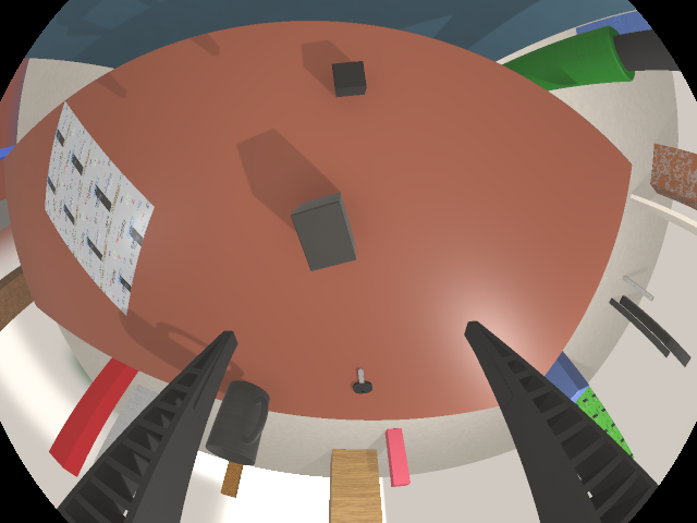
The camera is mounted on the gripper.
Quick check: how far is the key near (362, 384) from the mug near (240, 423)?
0.169 metres
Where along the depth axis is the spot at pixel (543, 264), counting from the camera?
0.219 metres
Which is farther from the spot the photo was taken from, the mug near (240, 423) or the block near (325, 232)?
the mug
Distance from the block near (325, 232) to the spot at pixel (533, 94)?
0.245 metres
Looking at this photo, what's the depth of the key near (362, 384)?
0.285 metres
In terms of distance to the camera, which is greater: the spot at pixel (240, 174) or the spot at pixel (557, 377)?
the spot at pixel (557, 377)
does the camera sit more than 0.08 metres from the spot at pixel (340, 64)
yes
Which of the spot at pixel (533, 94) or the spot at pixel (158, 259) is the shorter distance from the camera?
the spot at pixel (533, 94)
